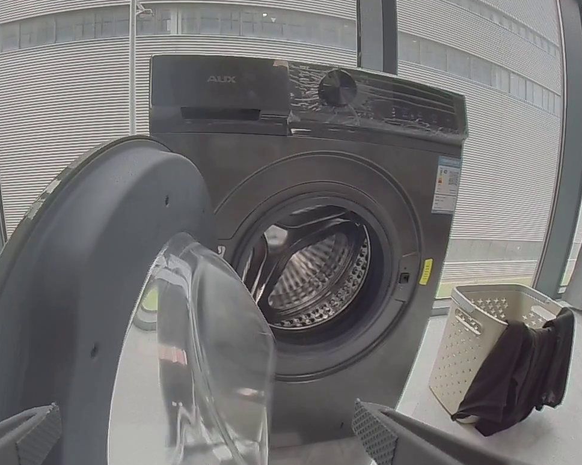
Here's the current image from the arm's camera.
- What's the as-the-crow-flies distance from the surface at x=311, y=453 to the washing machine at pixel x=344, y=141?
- 0.709 meters.
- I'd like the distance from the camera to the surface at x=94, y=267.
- 0.124 meters.
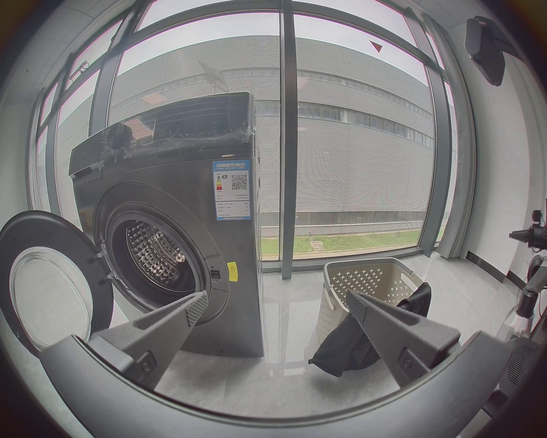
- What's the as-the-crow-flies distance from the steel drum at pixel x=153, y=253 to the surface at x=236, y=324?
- 0.386 meters.
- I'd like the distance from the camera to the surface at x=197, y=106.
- 0.204 meters.
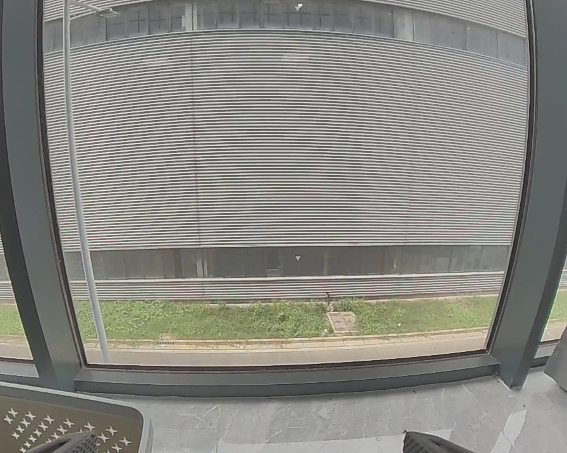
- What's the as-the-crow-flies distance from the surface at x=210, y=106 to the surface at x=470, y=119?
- 0.719 meters.
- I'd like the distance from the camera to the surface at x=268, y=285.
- 0.913 meters.
